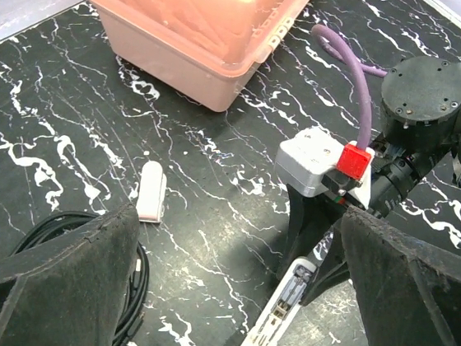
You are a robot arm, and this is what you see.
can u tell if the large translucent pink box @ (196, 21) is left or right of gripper Left
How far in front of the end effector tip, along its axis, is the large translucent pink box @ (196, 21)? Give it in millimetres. 262 mm
